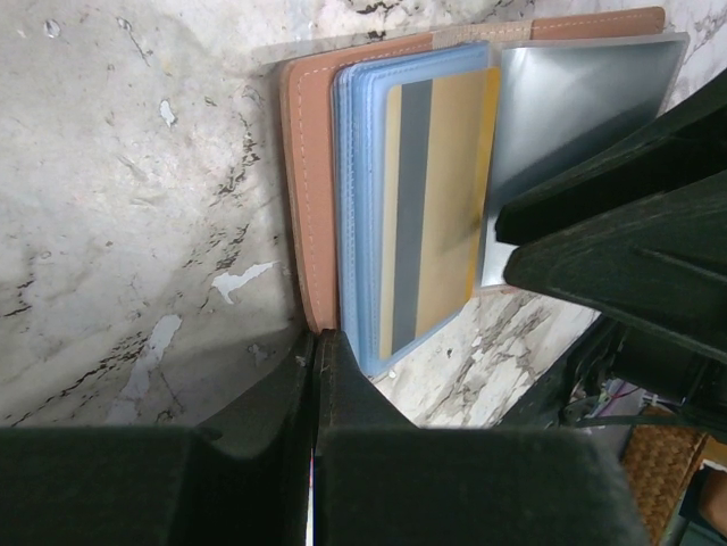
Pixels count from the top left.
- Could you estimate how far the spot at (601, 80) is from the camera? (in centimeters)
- 16.7 centimeters
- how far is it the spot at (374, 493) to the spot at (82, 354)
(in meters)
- 0.093 meters
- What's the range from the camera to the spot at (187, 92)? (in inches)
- 3.9 inches
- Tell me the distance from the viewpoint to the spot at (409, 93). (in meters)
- 0.128 meters
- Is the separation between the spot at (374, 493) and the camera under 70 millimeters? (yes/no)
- Yes
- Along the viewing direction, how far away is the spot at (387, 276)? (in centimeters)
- 14.9 centimeters
